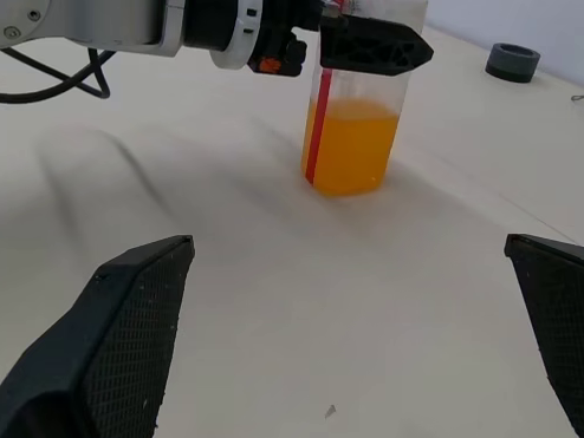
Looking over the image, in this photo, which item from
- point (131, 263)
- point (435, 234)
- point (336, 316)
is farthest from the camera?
point (435, 234)

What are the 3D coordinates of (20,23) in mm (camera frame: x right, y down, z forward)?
(-119, -86, 202)

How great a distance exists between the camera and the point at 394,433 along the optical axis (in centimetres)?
18.5

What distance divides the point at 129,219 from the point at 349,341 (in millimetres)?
147

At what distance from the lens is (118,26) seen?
0.22m

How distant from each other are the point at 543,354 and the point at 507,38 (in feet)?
2.46

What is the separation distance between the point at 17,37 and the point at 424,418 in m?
0.24

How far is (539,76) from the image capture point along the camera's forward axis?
0.65m

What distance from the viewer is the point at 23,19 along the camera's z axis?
0.20m

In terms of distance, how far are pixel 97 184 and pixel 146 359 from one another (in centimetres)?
25.2

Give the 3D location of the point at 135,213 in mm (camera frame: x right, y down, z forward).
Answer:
(-94, -4, 282)

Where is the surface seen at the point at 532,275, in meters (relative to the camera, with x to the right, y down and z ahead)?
(0.048, 0.011, 0.091)

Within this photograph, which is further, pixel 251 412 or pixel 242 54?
pixel 242 54

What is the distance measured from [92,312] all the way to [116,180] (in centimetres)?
25.9

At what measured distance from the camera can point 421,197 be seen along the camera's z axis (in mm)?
337

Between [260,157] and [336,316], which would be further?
[260,157]

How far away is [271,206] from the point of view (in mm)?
305

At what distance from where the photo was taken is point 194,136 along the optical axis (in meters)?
0.37

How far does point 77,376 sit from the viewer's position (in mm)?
58

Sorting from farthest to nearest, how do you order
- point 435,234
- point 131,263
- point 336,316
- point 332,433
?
point 435,234 → point 336,316 → point 332,433 → point 131,263

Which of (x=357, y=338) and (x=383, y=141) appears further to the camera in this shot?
(x=383, y=141)

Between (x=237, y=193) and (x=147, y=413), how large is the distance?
0.24 m

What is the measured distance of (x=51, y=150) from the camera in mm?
329
